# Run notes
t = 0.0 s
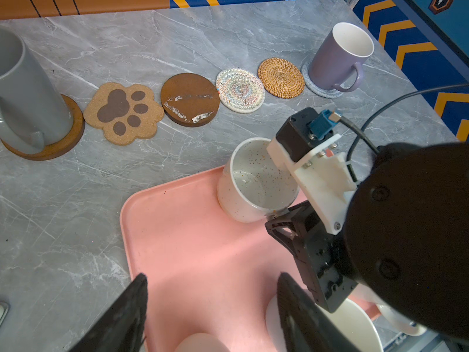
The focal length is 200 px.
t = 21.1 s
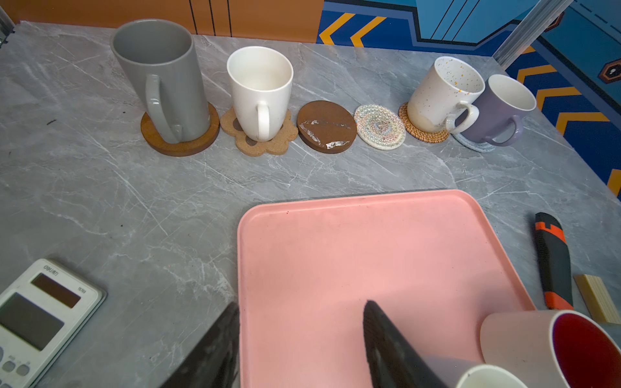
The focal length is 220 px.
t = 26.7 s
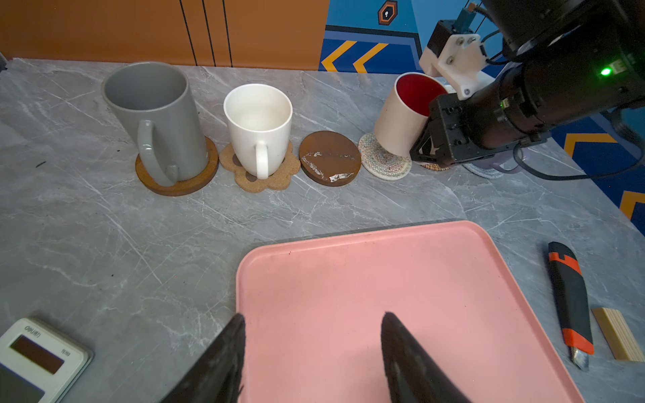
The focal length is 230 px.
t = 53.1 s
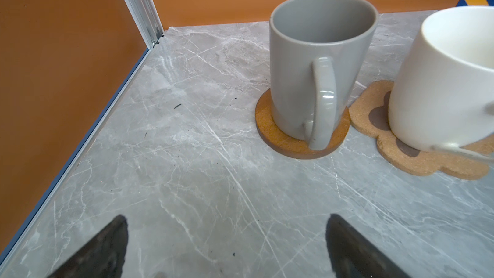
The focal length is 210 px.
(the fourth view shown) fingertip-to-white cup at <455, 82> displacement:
15.7 centimeters to the right; 4.0 centimeters up; 7.0 centimeters forward.
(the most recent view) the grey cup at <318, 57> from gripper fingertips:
12.1 centimeters.
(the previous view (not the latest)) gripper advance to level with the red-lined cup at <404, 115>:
24.6 centimeters.
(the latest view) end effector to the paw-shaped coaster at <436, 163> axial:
8.8 centimeters.
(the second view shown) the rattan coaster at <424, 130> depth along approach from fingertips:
36.0 centimeters.
